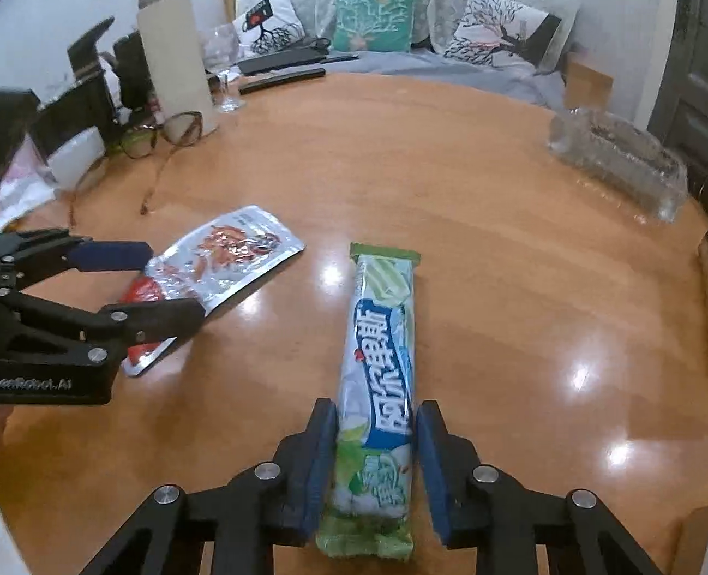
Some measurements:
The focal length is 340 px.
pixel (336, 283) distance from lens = 17.3 centimeters
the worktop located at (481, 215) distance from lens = 20.7 centimeters
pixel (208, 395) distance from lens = 13.5 centimeters
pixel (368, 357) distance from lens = 12.7 centimeters
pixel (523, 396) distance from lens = 12.5 centimeters
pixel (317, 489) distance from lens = 7.4 centimeters
